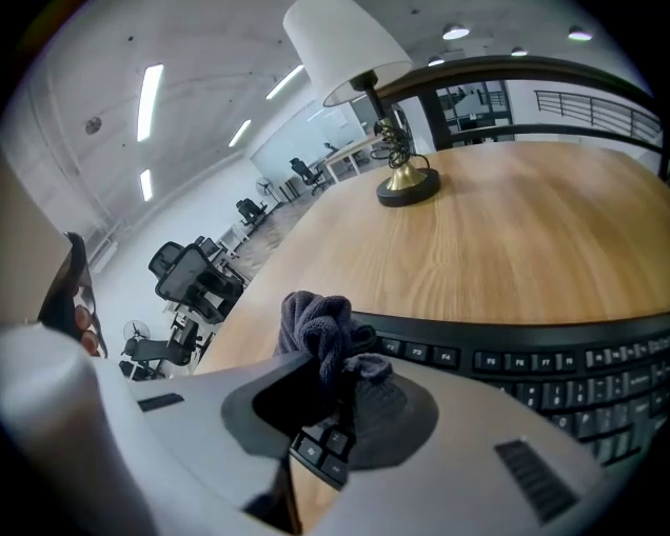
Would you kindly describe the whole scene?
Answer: A gripper is holding a bunched-up dark cloth over a wooden desk, with a black keyboard beside it and a table lamp further back. Behind the desk is an office-like room with several black chairs, pale walls and ceiling lights.
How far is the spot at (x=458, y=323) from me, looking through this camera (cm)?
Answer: The spot at (x=458, y=323) sits about 9.1 centimeters away.
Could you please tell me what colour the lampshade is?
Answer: White
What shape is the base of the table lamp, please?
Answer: The base of the lamp is round, like a flat disc.
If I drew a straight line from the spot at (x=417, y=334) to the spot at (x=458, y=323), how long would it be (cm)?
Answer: Roughly 3.0 centimeters.
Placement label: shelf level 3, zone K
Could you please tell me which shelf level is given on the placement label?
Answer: Level 3
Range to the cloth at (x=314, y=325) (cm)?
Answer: Its depth is about 9.3 centimeters.
